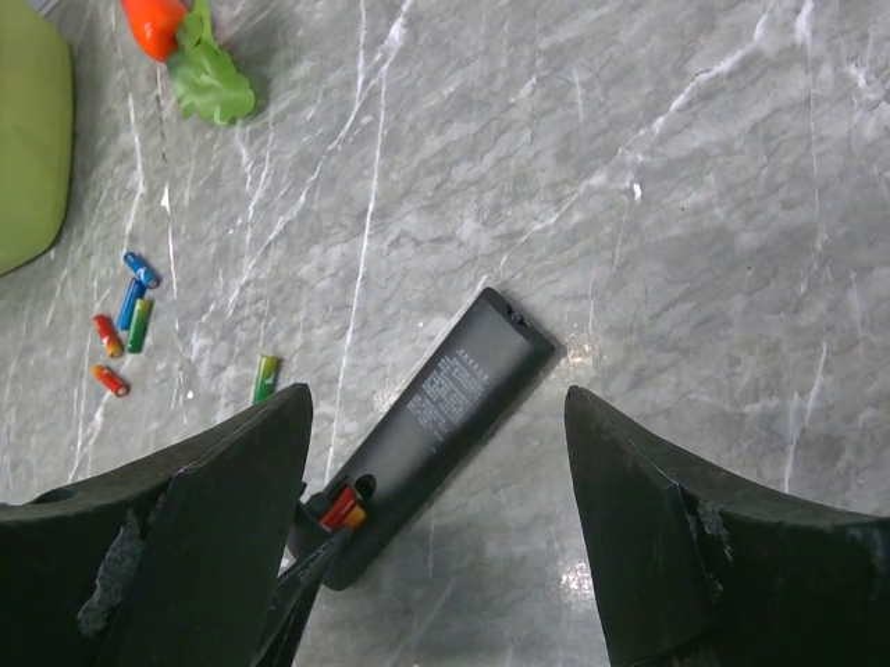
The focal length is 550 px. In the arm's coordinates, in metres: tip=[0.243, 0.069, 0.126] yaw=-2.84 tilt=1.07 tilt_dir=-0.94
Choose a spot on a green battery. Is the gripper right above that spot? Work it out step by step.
Green battery: pixel (143, 305)
Spot straight below the gripper: (582, 394)
Gap right in the picture ≈ -0.345 m
Gap up in the picture ≈ 0.067 m
Picture right, in the arm's axes = (cos(yaw), sin(yaw)) = (cos(-2.84), sin(-2.84)) = (-0.955, -0.297)
Picture up, in the arm's axes = (-sin(yaw), cos(yaw)) = (0.297, -0.955)
Move = gap right * picture right + gap up * picture up = -0.345 * (-0.955, -0.297) + 0.067 * (0.297, -0.955) = (0.349, 0.038) m
Target = tip + move = (0.243, 0.069) + (0.349, 0.038) = (0.592, 0.107) m
Length of the move = sqrt(0.349^2 + 0.038^2) = 0.351 m
Lined up (within 0.02 m)? 0.351 >= 0.02, so no
